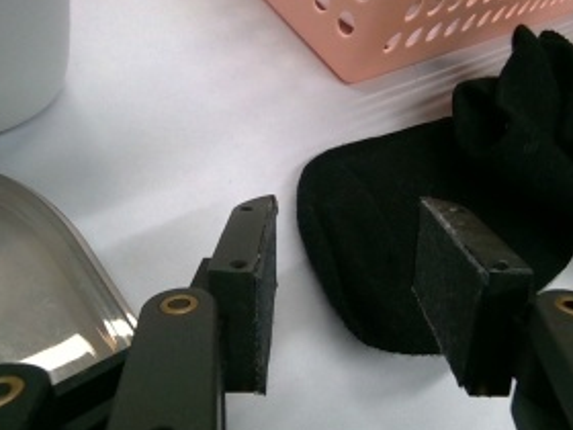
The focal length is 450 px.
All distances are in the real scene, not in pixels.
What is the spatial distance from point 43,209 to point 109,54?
0.07 metres

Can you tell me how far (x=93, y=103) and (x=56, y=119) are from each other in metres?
0.01

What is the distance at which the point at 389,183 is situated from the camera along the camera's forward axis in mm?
162

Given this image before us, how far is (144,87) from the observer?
15.4cm

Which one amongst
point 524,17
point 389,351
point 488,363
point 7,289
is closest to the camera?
point 488,363

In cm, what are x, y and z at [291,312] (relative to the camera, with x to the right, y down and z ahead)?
(0.2, 2.8, 12.6)

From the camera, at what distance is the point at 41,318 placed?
0.335 feet

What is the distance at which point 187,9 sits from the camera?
18.4 centimetres

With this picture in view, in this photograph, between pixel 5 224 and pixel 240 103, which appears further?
pixel 240 103

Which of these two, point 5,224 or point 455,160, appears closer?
point 5,224

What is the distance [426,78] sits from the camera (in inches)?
8.37

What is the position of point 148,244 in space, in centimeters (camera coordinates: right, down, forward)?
(-3.8, 0.8, 12.4)

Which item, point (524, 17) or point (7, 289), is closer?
point (7, 289)

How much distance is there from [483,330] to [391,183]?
104 millimetres

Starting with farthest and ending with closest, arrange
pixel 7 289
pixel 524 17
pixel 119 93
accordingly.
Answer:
pixel 524 17 → pixel 119 93 → pixel 7 289

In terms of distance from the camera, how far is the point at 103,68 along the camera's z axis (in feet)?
0.50

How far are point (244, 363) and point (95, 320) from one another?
5.1 centimetres

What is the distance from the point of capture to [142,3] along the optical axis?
177 millimetres

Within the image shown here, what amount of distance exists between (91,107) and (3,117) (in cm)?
2.7

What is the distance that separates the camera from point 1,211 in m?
0.11

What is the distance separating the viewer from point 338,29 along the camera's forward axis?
0.18 metres

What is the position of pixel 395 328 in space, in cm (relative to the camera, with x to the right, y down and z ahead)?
(3.2, 3.3, 12.8)
